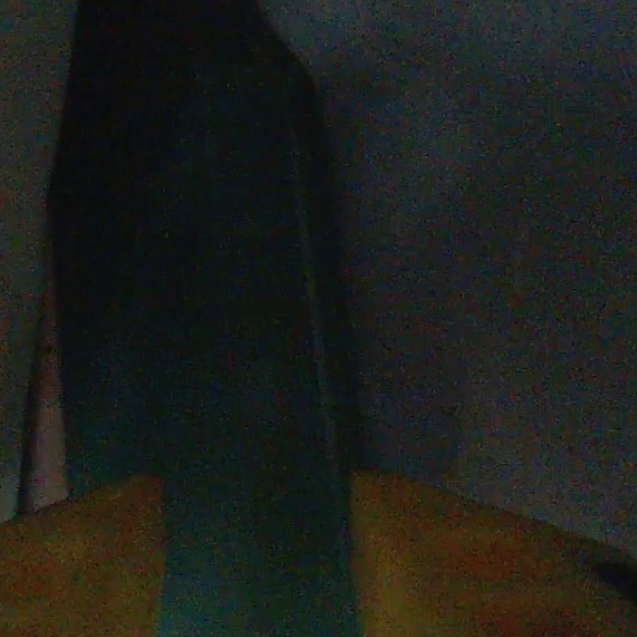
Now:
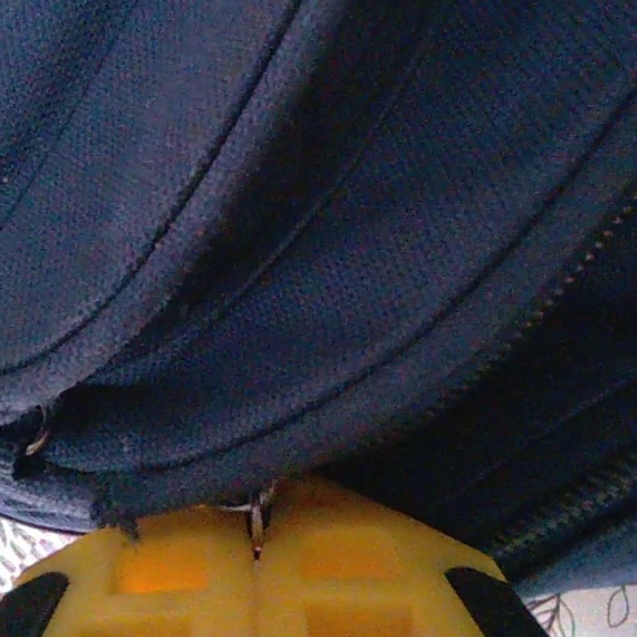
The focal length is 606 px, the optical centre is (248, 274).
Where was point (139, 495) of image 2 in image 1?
moved
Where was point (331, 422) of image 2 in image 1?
moved
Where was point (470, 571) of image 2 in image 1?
on the gripper
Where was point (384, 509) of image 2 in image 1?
on the gripper
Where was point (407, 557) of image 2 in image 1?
on the gripper
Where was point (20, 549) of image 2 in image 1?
out of view
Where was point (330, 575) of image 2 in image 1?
on the gripper
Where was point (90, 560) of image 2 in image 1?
on the gripper
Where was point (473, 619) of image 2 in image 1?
on the gripper
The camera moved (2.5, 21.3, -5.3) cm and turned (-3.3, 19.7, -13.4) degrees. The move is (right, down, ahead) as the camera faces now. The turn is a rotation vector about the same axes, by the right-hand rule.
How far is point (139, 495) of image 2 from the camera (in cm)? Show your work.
Match in image 1: it moved, so can't triangulate
Depth: about 6.7 cm
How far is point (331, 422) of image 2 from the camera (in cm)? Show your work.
Match in image 1: it moved, so can't triangulate
Depth: about 7.1 cm
